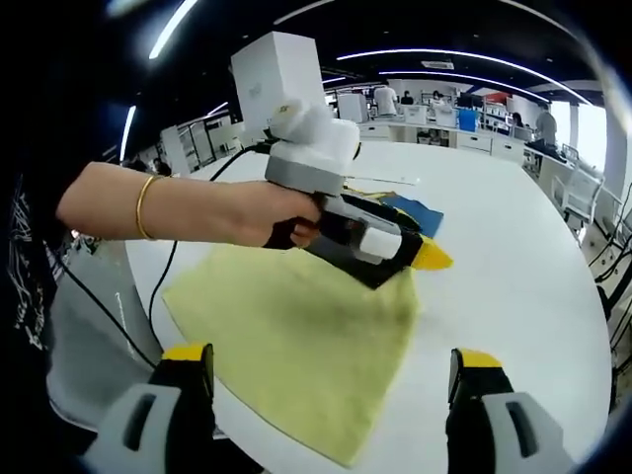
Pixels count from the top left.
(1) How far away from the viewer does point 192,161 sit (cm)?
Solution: About 508.0 cm
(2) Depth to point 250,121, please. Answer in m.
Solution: About 2.753 m
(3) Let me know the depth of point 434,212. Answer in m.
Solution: About 0.336 m
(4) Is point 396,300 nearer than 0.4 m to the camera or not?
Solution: Yes
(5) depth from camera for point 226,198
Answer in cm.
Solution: About 14.4 cm
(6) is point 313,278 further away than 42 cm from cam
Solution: No
